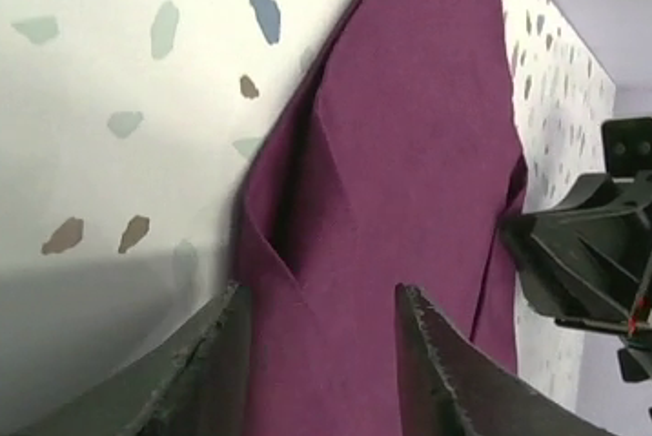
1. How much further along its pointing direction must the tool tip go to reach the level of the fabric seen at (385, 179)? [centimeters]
6.9 cm or so.
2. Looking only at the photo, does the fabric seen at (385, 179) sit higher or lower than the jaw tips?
In the photo, the fabric seen at (385, 179) appears higher than the jaw tips.
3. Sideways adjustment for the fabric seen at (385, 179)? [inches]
Roughly 0.6 in right for the fabric seen at (385, 179).
